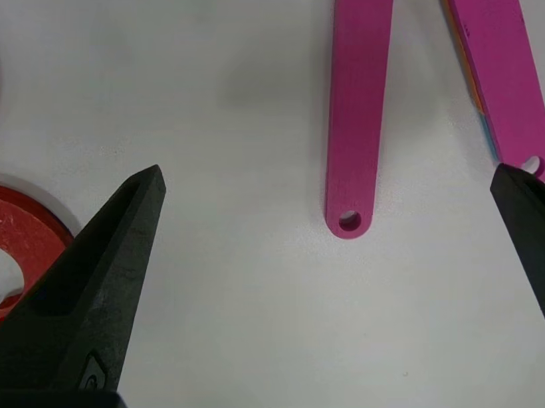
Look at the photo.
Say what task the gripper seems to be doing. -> The open gripper seems to be lining up to grasp a flat pink strip lying on a pale surface.
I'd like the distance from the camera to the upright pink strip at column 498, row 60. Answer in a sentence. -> The depth is 139 mm.
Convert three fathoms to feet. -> Three fathoms is 18 feet.
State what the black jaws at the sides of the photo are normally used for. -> Gripping and holding objects.
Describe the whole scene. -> Two black gripper fingers reach in over a pale grey-white surface, with a flat pink strip that has a hole near its rounded end between them. More strips, the top one pink with a hole, sit at the upper right. Part of a round red object with an opening in the middle shows at the left edge.
